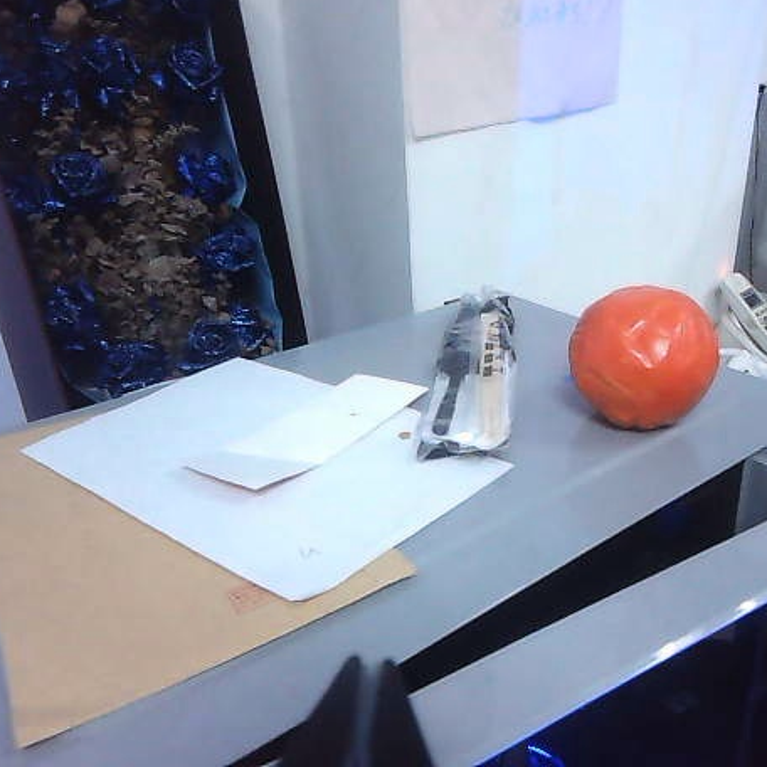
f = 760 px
- On which side, left or right, of the fingers is the brown sheet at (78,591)?
- left
- Project the fingertip-to-wrapped packet vector onto the approach axis: how long is it? Roughly is fine. Spell it out.
- thirty-three centimetres
- Determine if the end effector, advanced 10 centimetres along its pointing direction, would still be short of the orange.
- yes
- Compute the lateral displacement of the wrapped packet from the center of the fingertips. Roughly is fine. Spell it out.
- right two centimetres
- Distance the end effector must still advance to draw even with the brown sheet? Roughly is fine. Spell it out.
- fifteen centimetres
- how far is the orange off the gripper centerline, left or right? Roughly is fine. Spell it out.
- right ten centimetres
